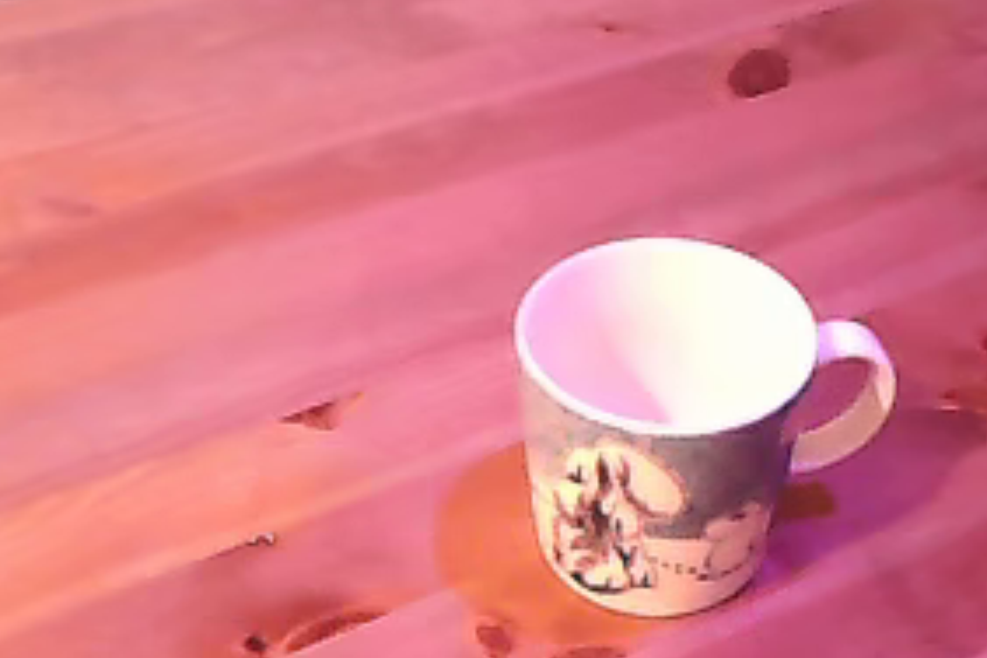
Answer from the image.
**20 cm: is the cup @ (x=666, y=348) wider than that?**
No.

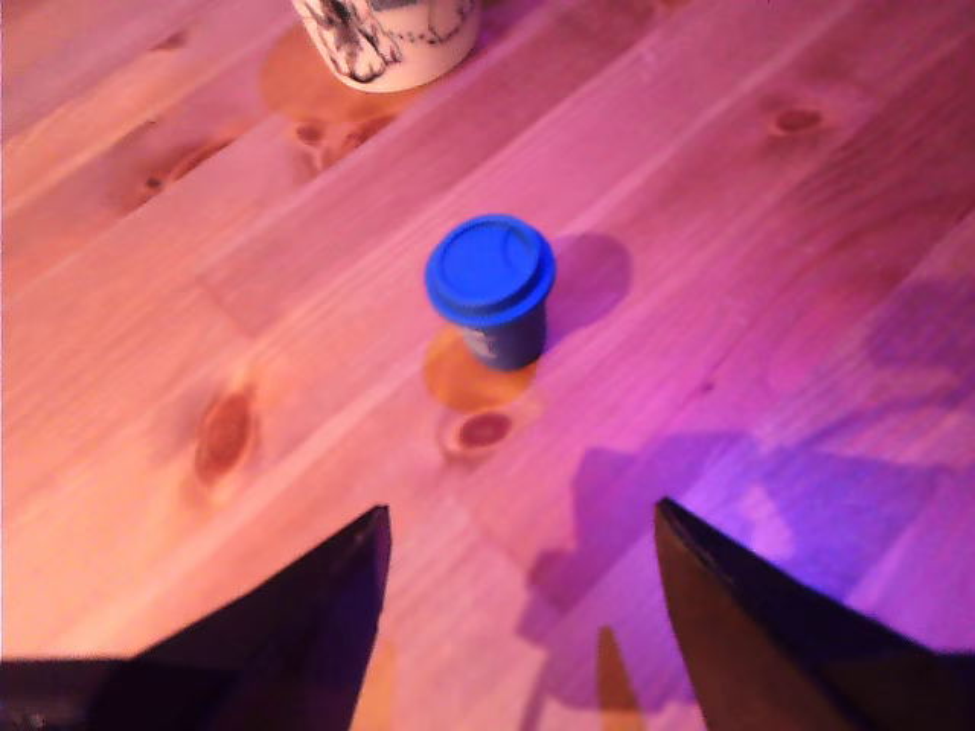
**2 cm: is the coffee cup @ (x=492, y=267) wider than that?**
Yes.

